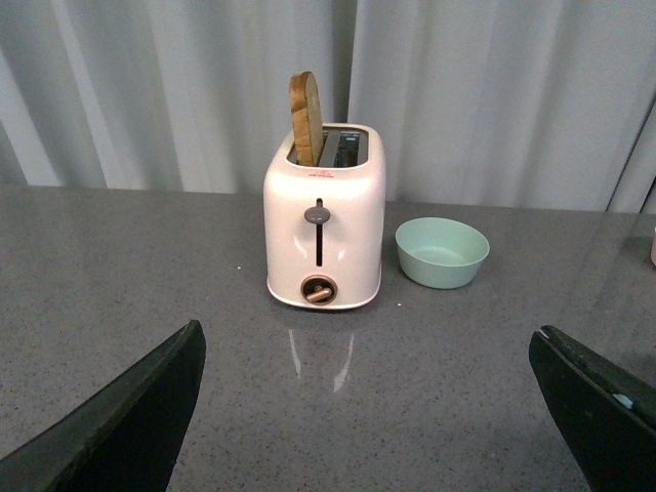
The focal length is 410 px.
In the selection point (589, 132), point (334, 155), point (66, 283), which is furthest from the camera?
point (589, 132)

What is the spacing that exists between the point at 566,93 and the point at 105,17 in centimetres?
70.6

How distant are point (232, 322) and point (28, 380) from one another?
0.646 feet

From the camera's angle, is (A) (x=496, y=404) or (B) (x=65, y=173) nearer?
(A) (x=496, y=404)

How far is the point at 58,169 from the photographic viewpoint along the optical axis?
2.464 feet

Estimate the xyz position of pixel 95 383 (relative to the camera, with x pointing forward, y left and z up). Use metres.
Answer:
(0.383, 0.219, -0.125)

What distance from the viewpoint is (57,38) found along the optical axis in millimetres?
622

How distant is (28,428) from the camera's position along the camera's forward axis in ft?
1.122

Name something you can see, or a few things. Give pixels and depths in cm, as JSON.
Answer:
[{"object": "toaster", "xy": [326, 219], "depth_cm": 37.8}]

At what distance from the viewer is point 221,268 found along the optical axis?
0.548 metres

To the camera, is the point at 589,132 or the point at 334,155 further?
the point at 589,132

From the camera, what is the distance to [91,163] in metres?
0.748

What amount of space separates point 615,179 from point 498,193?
195 mm

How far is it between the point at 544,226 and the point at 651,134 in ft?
0.698

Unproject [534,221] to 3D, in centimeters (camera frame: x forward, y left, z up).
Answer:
(69.0, -35.1, 5.1)

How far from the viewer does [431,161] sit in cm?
69.6

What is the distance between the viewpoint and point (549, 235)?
65.1 cm

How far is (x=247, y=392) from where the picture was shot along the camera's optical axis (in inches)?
14.83
